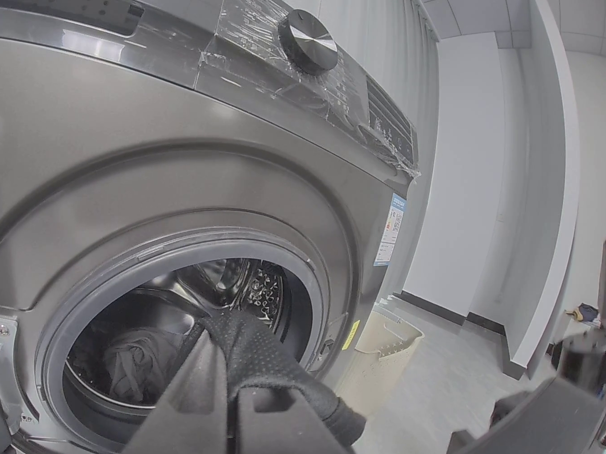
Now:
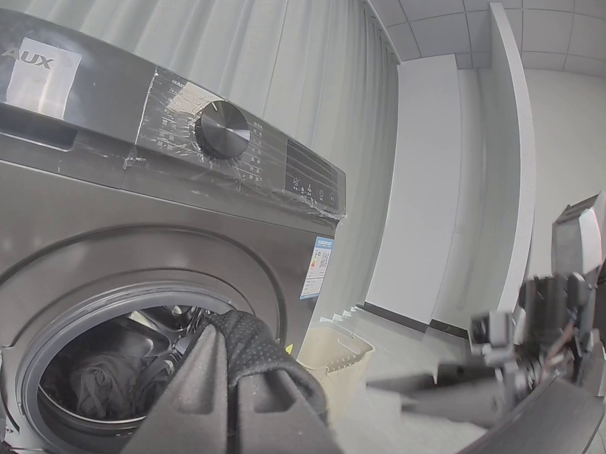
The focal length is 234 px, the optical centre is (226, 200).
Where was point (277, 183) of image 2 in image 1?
[363, 118]
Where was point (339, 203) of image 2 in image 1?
[413, 157]
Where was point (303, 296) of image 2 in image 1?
[377, 262]
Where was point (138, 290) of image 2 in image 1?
[204, 235]
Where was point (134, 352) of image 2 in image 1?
[174, 329]
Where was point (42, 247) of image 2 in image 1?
[82, 162]
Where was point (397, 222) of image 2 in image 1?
[439, 207]
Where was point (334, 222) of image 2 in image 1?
[409, 179]
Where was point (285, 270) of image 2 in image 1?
[364, 227]
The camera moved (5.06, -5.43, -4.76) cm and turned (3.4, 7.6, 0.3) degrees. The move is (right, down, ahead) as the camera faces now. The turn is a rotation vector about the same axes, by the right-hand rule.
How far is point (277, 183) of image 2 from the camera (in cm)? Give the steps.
In image 1: (363, 118)
Lens distortion: too large to triangulate
Depth ≈ 29.2 cm
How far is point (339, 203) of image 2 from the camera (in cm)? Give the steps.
In image 1: (413, 157)
Lens distortion: too large to triangulate
Depth ≈ 39.3 cm
